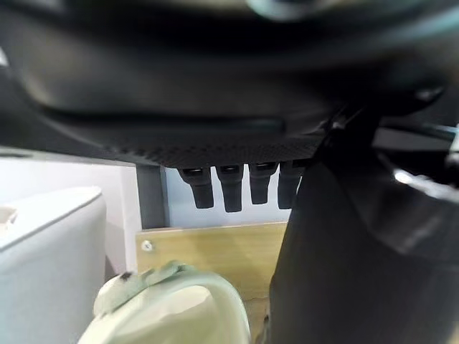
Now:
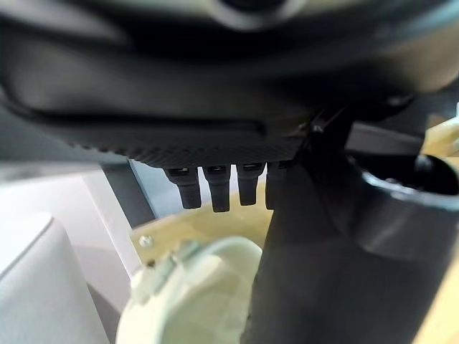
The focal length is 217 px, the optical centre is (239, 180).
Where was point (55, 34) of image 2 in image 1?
on the gripper
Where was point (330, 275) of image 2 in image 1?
on the gripper
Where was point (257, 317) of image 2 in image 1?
on the gripper
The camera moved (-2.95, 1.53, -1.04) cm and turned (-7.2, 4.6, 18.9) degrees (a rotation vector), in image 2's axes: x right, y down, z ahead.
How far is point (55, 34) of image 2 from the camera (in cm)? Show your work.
Same point in image 1: it moves with the camera, so can't triangulate
Depth ≈ 4.0 cm
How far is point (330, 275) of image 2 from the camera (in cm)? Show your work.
Same point in image 1: it moves with the camera, so can't triangulate
Depth ≈ 6.9 cm
